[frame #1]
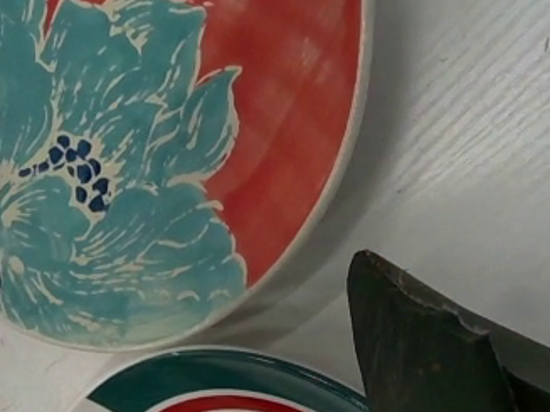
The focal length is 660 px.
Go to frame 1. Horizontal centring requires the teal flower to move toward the right.
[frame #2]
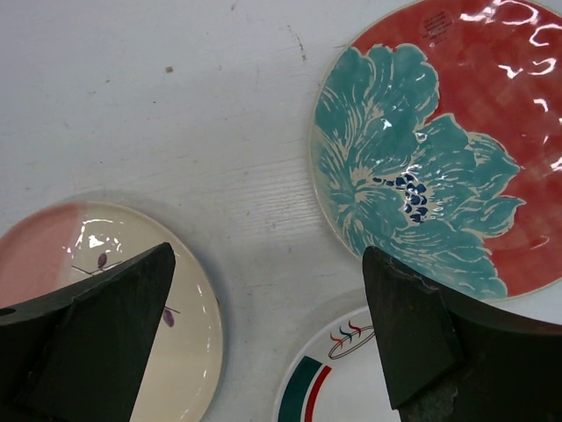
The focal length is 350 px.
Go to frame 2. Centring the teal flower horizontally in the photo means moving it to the left.
